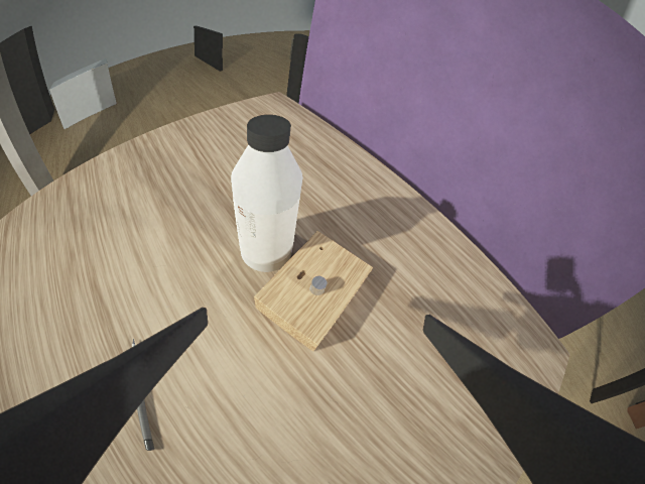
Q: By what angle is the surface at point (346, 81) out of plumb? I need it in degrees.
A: 0°
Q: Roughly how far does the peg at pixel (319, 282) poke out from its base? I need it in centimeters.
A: 1.3 centimeters
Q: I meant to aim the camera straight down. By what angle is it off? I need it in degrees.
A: 37°
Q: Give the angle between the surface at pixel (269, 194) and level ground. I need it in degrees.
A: 63°
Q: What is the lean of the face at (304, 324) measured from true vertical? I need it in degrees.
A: 90°
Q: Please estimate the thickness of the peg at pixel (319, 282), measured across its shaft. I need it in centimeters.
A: 1.3 centimeters
